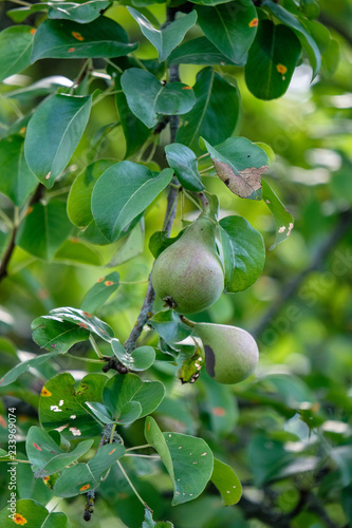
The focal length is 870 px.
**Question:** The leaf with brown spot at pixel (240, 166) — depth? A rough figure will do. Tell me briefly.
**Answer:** 55cm, roughly.

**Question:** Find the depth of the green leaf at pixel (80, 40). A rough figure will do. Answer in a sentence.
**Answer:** That's 62cm.

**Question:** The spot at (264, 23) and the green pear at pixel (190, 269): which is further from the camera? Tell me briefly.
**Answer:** The spot at (264, 23).

